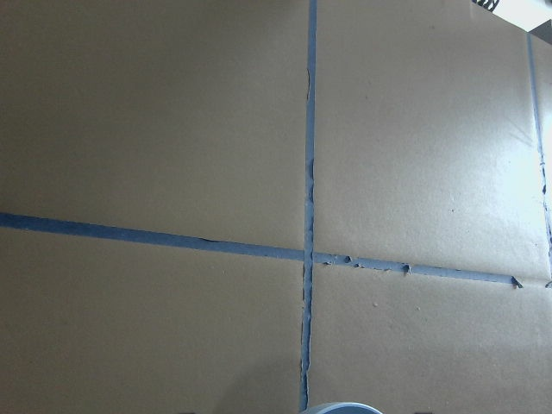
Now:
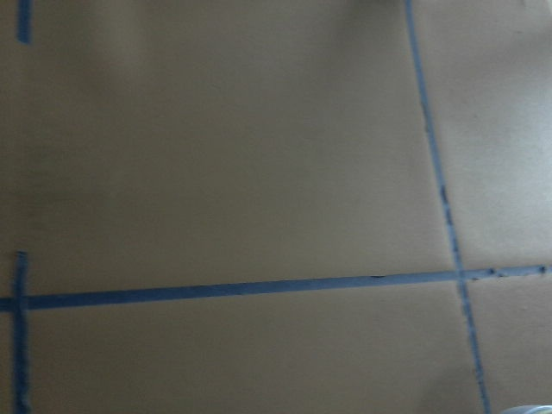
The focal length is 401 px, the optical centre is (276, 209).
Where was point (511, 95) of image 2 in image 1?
[410, 86]
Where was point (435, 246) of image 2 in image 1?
[288, 220]
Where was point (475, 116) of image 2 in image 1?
[366, 97]
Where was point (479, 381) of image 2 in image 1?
[306, 373]
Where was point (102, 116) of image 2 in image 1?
out of view
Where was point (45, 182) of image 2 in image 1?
out of view
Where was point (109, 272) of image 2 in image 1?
out of view
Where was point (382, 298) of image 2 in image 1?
[208, 264]
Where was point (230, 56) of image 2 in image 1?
out of view
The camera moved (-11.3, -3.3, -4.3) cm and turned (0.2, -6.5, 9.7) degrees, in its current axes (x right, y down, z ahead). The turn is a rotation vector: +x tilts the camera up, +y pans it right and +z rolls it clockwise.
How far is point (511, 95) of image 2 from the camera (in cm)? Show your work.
In image 1: (410, 86)
Lens distortion: small
Corrected for the turn = (410, 86) rotated by (-0.2, 6.5, -9.7) degrees = (438, 57)
Parallax in x = 438 - 511 = -73 px
Pixels from centre = 438 - 276 = 162 px
Depth = (focal length * move right - pixels from centre * move ahead) / parallax = (401 * (-11.3) - 162 * (-4.3)) / (-73) = (-4531.3 - (-696.6)) / (-73) = -3834.7 / (-73) = 52.5 cm
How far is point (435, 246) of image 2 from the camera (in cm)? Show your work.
In image 1: (288, 220)
Lens distortion: small
Corrected for the turn = (288, 220) rotated by (-0.2, 6.5, -9.7) degrees = (335, 215)
Parallax in x = 335 - 435 = -100 px
Pixels from centre = 335 - 276 = 59 px
Depth = (focal length * move right - pixels from centre * move ahead) / parallax = (401 * (-11.3) - 59 * (-4.3)) / (-100) = (-4531.3 - (-253.7)) / (-100) = -4277.6 / (-100) = 42.8 cm
